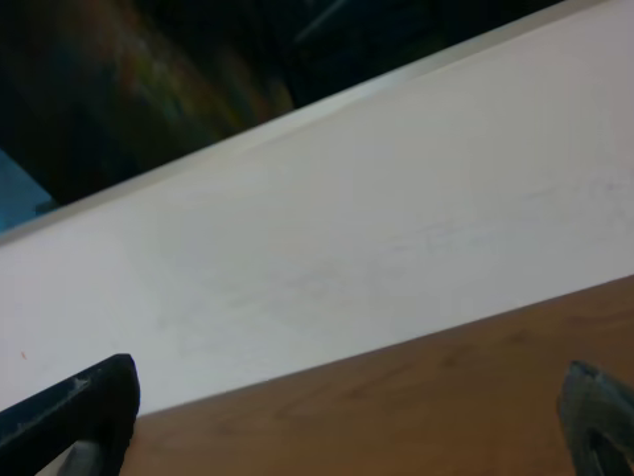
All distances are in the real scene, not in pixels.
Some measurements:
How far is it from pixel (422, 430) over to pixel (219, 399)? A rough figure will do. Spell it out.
fifteen inches
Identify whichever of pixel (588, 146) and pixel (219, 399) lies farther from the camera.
pixel (219, 399)
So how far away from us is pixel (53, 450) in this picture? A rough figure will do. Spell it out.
three inches
